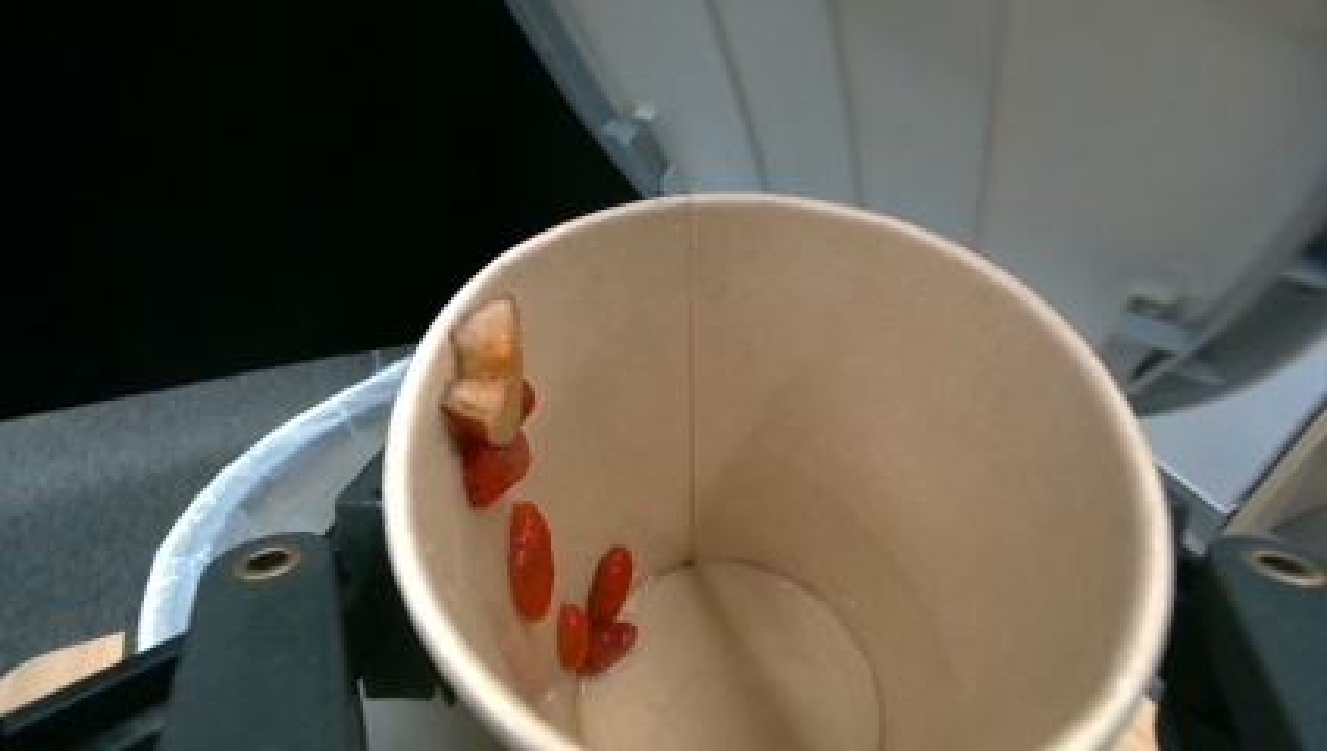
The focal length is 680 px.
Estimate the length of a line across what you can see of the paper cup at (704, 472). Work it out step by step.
Physical size ~ 7.9 cm
Edges: (383, 472), (1153, 472)
Apparent size = 1153 - 383 = 770 px
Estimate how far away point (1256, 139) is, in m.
0.098
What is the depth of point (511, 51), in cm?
72.1
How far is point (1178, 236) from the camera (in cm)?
12.1
